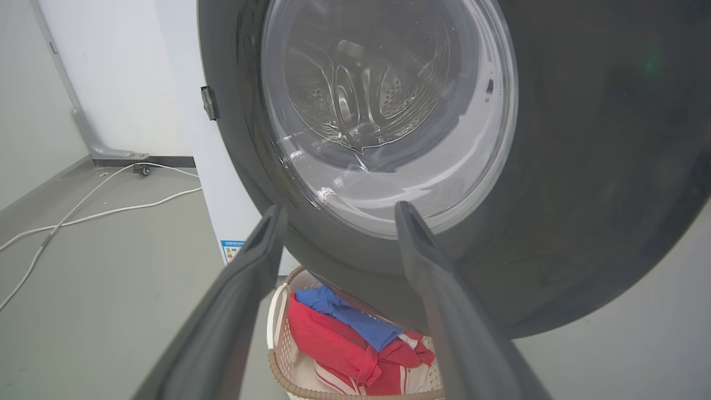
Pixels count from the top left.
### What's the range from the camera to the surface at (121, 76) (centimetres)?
91.4 centimetres.

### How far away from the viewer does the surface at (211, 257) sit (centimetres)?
73.7 centimetres.

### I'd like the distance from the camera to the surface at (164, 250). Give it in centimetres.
75.2 centimetres.

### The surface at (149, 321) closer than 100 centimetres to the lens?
Yes.

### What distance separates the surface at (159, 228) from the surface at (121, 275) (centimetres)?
18.6 centimetres.

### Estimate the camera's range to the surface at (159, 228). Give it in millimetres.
825 millimetres.

